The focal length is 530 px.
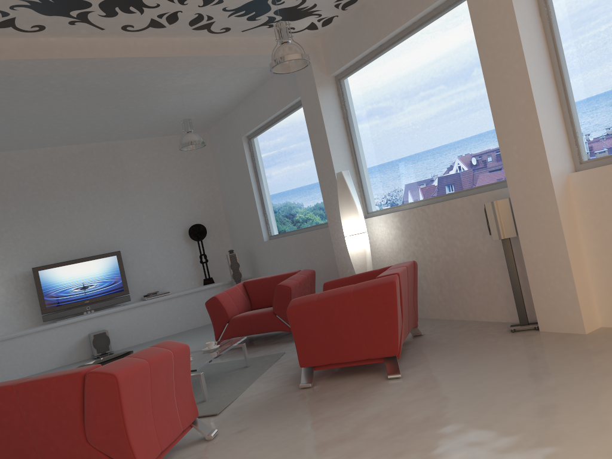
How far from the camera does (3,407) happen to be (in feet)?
9.18

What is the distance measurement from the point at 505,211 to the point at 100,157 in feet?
23.7

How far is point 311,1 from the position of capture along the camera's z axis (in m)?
5.45

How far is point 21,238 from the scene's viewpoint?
8505 mm

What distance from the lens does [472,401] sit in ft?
10.3

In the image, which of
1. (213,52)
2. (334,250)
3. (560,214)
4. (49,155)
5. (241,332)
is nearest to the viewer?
(560,214)

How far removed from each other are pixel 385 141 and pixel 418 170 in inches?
23.4

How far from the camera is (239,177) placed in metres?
9.31

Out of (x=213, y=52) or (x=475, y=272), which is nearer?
(x=475, y=272)

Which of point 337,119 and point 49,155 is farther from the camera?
point 49,155

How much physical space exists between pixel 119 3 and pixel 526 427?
4502 millimetres

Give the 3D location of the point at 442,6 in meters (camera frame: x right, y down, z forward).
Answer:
(1.27, -2.07, 4.93)

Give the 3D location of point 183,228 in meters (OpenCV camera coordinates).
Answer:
(-2.27, -0.02, 9.81)

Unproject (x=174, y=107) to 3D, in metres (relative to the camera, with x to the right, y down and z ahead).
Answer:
(-2.03, -1.87, 8.15)

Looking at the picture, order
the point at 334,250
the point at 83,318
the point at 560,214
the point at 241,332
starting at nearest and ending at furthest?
1. the point at 560,214
2. the point at 241,332
3. the point at 334,250
4. the point at 83,318

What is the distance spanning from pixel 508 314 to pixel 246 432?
8.72 ft

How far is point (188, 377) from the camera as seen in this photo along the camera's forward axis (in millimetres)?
3517

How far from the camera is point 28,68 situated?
5.10 meters

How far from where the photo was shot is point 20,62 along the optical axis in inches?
194

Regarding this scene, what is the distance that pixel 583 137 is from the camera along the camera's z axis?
404 centimetres

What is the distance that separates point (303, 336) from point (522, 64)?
105 inches

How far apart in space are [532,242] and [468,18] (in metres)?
2.10

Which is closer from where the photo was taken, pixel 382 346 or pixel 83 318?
pixel 382 346
